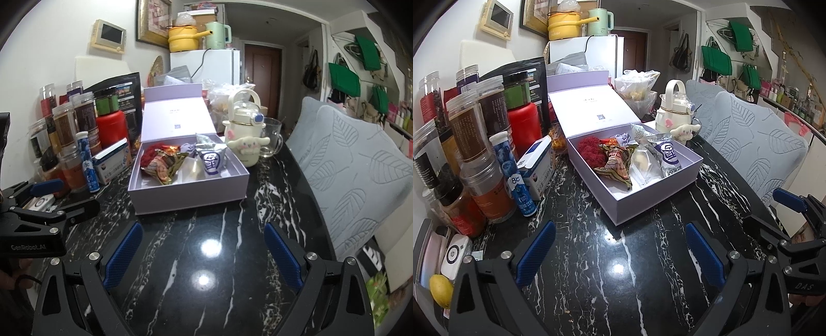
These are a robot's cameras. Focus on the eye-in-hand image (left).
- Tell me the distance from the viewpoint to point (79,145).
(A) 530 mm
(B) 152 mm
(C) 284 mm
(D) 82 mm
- (C) 284 mm
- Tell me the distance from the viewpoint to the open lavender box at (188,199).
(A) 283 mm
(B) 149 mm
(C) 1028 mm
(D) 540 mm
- (A) 283 mm
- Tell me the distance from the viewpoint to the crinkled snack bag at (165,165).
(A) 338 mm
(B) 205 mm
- (A) 338 mm
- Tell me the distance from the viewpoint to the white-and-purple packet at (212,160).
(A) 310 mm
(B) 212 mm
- (A) 310 mm
